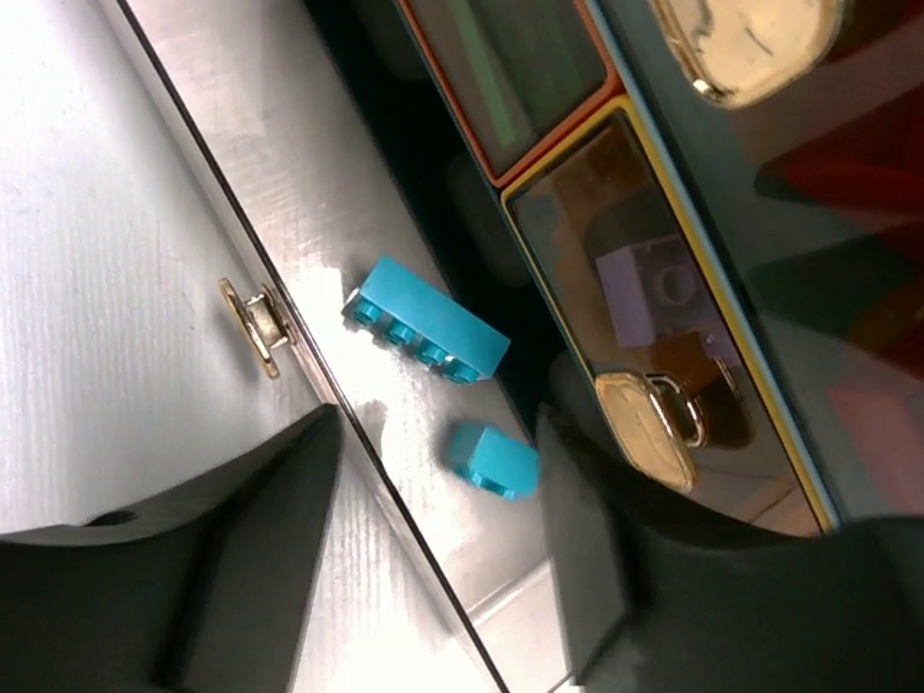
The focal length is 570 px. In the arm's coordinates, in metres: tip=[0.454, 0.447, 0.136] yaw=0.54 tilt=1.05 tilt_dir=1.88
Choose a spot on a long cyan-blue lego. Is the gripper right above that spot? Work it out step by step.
Long cyan-blue lego: at (429, 322)
Going straight down, the gripper lands at: (357, 418)
Offset right in the picture: about 0.019 m
Offset up in the picture: about 0.038 m
Picture right, in the arm's axes = (cos(yaw), sin(yaw)) = (cos(0.54), sin(0.54)) = (0.858, 0.514)
Picture up, in the arm's axes = (-sin(yaw), cos(yaw)) = (-0.514, 0.858)
Move = offset right * picture right + offset up * picture up = 0.019 * (0.858, 0.514) + 0.038 * (-0.514, 0.858) = (-0.003, 0.042) m
New position = tip + move = (0.454, 0.447) + (-0.003, 0.042) = (0.451, 0.489) m
Length of the move = sqrt((-0.003)^2 + 0.042^2) = 0.042 m
Lined up (within 0.02 m)? 0.042 >= 0.02, so no
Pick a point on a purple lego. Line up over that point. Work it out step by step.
Purple lego: at (650, 289)
Going straight down, the gripper lands at: (357, 418)
Offset right in the picture: about 0.049 m
Offset up in the picture: about 0.033 m
Picture right, in the arm's axes = (cos(yaw), sin(yaw)) = (cos(0.54), sin(0.54)) = (0.858, 0.514)
Picture up, in the arm's axes = (-sin(yaw), cos(yaw)) = (-0.514, 0.858)
Move = offset right * picture right + offset up * picture up = 0.049 * (0.858, 0.514) + 0.033 * (-0.514, 0.858) = (0.025, 0.054) m
New position = tip + move = (0.454, 0.447) + (0.025, 0.054) = (0.479, 0.501) m
Length of the move = sqrt(0.025^2 + 0.054^2) = 0.060 m
Lined up before moving (within 0.02 m)? 0.060 >= 0.02, so no
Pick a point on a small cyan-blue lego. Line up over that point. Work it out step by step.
Small cyan-blue lego: at (494, 459)
Going straight down, the gripper lands at: (357, 418)
Offset right in the picture: about 0.057 m
Offset up in the picture: about -0.017 m
Picture right, in the arm's axes = (cos(yaw), sin(yaw)) = (cos(0.54), sin(0.54)) = (0.858, 0.514)
Picture up, in the arm's axes = (-sin(yaw), cos(yaw)) = (-0.514, 0.858)
Move = offset right * picture right + offset up * picture up = 0.057 * (0.858, 0.514) + (-0.017) * (-0.514, 0.858) = (0.058, 0.015) m
New position = tip + move = (0.454, 0.447) + (0.058, 0.015) = (0.512, 0.462) m
Length of the move = sqrt(0.058^2 + 0.015^2) = 0.060 m
Lined up before moving (within 0.02 m)? 0.060 >= 0.02, so no
